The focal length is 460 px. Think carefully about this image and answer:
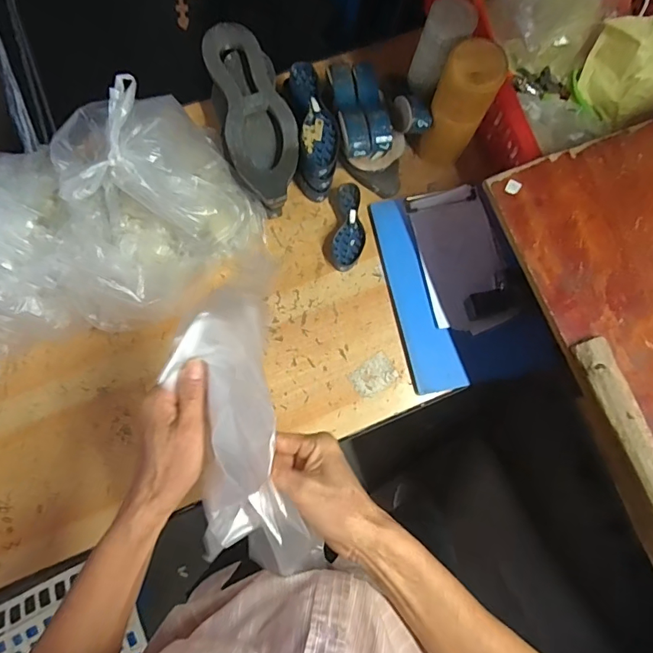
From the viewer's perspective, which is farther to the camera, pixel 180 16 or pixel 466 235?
pixel 180 16

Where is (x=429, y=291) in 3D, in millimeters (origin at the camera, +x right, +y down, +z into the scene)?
(161, -55, 712)

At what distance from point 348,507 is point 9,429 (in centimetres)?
57.5

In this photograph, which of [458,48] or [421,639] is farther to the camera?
[458,48]

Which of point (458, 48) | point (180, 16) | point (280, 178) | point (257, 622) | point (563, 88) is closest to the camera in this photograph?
point (257, 622)

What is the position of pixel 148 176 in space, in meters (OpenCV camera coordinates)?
(-0.220, -0.186, 0.565)

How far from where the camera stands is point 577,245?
52.5 centimetres

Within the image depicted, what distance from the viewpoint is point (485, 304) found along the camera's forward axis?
703 millimetres

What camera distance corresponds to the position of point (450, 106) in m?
0.62

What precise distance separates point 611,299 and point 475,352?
9.47 inches

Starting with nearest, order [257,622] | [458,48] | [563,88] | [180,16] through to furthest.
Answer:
[257,622] < [458,48] < [563,88] < [180,16]

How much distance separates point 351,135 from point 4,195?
456 mm

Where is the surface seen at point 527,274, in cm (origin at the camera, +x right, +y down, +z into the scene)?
(23.0, -6.0, 52.1)

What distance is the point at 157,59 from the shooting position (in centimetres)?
150.2

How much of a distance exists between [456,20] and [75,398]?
2.445 feet

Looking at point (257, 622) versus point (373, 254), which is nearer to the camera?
point (257, 622)

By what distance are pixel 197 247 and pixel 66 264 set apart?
172 mm

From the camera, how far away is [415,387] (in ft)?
2.28

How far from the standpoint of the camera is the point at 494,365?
74.8 cm

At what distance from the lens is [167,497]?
375 mm

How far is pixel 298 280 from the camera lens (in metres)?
0.72

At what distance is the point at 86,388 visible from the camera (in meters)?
0.67

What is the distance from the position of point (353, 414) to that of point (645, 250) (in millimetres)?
429
